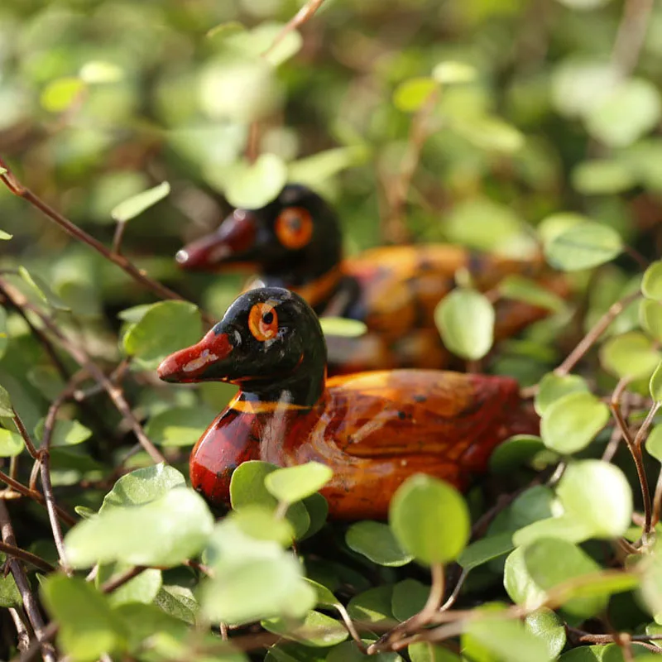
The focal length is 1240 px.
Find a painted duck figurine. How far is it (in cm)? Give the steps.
Location: (362, 280)
Endpoints: (189, 244), (547, 314)
Apparent span = sqrt((547 - 189)^2 + (314 - 244)^2) = 365 px
True span ≈ 6.0 cm
Depth = focal length * true span / apparent span = 1240 * 6.0 / 365 = 20.4 cm
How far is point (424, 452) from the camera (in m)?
0.169
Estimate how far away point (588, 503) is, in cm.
14.2
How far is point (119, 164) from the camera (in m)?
0.256
